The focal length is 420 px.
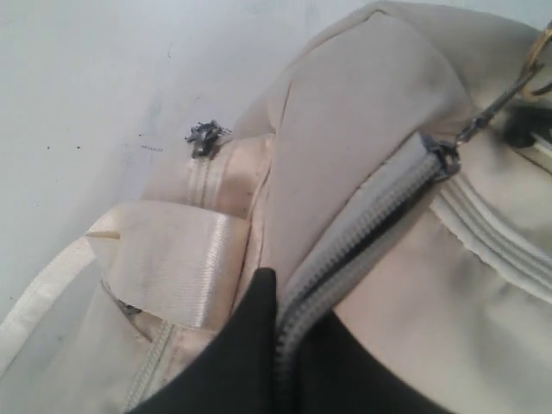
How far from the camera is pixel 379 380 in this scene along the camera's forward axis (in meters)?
0.07

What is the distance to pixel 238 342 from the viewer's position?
0.263 ft

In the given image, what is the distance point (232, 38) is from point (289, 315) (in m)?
0.34

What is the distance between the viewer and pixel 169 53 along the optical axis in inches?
14.96

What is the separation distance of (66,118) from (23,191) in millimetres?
68

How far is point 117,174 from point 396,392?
1.019 feet

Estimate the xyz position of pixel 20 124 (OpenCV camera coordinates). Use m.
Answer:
(-0.208, -0.052, 0.352)

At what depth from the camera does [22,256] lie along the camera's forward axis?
0.32 metres

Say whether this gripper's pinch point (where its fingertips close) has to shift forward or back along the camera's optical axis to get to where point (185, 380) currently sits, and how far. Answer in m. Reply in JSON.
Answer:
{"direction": "back", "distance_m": 0.051}

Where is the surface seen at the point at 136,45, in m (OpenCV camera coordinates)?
(-0.123, -0.127, 0.381)

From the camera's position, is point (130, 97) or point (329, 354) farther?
point (130, 97)

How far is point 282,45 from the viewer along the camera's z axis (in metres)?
0.38

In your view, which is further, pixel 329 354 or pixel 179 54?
pixel 179 54

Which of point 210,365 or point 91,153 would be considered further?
point 91,153

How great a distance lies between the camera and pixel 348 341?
3.16 inches

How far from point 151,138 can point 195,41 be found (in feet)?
0.34

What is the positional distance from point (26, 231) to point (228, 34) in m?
0.24

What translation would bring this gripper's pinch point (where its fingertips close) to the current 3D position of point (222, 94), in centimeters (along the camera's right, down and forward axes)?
(-4.6, -11.2, 24.4)

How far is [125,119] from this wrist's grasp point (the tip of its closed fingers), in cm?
28.1

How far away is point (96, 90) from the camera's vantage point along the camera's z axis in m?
0.36

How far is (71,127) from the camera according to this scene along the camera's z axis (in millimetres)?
352

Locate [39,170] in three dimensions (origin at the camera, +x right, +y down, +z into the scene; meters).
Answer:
(-0.186, -0.014, 0.338)

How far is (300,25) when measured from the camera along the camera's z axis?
1.299ft

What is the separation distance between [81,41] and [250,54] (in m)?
0.15
